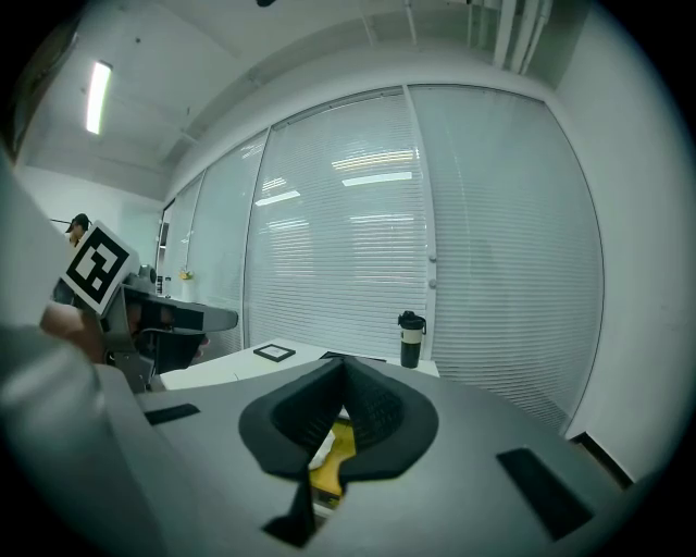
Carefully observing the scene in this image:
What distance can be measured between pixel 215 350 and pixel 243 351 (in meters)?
0.899

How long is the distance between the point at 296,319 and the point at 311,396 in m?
0.810

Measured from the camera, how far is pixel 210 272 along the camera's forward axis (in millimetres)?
1130

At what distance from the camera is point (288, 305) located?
0.836 m

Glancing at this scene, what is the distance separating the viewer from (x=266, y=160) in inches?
39.13

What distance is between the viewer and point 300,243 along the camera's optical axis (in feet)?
2.729

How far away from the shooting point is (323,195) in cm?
80.5

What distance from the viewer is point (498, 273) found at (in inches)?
20.79

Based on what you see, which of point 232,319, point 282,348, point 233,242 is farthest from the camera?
point 233,242

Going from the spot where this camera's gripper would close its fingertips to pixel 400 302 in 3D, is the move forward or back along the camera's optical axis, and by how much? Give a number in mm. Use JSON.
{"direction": "forward", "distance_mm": 548}

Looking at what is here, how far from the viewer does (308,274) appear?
80.6 cm

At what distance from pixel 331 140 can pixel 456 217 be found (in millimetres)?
821

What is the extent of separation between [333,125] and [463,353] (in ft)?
4.643

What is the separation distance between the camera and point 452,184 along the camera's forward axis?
1.977 ft

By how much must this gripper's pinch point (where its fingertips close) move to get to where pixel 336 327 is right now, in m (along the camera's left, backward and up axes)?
(0.047, -0.633, -0.191)

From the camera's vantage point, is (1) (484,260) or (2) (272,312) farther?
(2) (272,312)

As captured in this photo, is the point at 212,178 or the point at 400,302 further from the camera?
the point at 212,178

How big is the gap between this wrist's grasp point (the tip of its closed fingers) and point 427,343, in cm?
62.4

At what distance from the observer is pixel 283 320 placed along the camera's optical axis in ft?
2.772

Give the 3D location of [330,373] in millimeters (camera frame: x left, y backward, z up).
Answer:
(10, -83, -55)

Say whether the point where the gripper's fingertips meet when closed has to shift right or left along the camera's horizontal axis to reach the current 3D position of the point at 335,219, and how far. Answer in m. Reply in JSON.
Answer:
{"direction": "left", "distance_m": 0.055}

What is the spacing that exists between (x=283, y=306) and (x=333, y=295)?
1.009 feet

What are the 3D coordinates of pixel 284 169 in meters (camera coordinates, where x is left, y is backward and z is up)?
(0.415, -0.920, 0.691)

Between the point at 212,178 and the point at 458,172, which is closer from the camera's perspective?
the point at 458,172

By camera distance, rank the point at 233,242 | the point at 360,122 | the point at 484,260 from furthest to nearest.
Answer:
1. the point at 233,242
2. the point at 360,122
3. the point at 484,260

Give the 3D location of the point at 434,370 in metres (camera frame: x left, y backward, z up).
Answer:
(-0.309, -0.503, -0.341)

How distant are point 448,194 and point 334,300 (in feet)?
2.309
